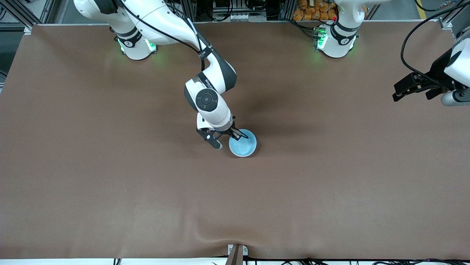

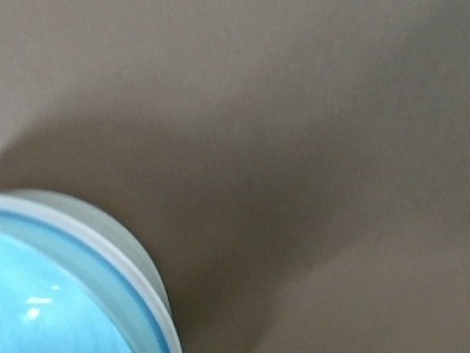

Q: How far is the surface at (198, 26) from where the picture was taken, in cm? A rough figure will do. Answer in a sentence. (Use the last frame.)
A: Its depth is about 19 cm.
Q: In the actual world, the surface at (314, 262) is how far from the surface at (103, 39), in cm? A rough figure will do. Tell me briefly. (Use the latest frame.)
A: Best guess: 10 cm.
